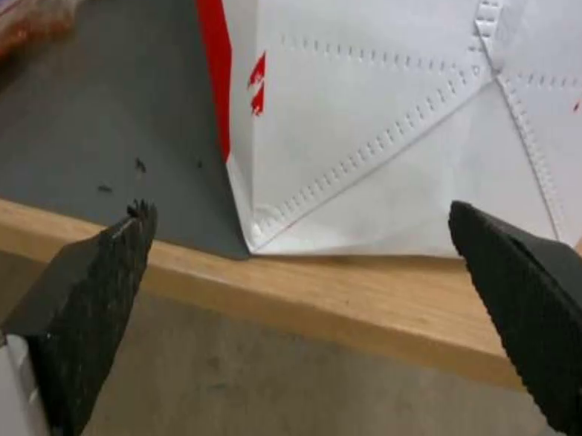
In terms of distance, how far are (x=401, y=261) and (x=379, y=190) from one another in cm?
5.5

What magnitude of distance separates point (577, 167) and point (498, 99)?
0.059 meters

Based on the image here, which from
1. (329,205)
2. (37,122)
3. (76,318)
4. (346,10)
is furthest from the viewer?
(37,122)

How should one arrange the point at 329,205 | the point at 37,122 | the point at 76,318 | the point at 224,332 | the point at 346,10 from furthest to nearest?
the point at 224,332 > the point at 37,122 > the point at 329,205 > the point at 346,10 > the point at 76,318

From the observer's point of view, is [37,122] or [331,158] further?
[37,122]

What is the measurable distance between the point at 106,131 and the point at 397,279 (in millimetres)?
229

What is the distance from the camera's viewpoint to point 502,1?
0.147 meters

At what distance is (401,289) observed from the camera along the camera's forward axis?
21.5 cm

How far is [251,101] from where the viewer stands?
175 millimetres

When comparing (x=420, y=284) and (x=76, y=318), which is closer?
(x=76, y=318)

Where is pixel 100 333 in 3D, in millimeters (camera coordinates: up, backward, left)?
(-22, -90, 49)

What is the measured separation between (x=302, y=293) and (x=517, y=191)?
12.0 cm

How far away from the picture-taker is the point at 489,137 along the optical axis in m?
0.173

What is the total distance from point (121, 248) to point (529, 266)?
0.109 metres

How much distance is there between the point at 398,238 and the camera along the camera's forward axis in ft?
0.662

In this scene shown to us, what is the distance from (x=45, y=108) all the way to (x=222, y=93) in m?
0.178

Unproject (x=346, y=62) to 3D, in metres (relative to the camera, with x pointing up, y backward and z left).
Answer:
(0.052, -0.161, -0.024)

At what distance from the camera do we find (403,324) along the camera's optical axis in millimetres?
202

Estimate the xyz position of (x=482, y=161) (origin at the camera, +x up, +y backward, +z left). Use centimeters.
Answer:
(2.1, -17.9, -9.4)

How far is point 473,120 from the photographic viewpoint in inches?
6.66

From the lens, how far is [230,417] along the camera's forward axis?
2.739 ft

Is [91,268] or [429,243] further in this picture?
[429,243]

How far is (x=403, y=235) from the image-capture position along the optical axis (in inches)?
7.90
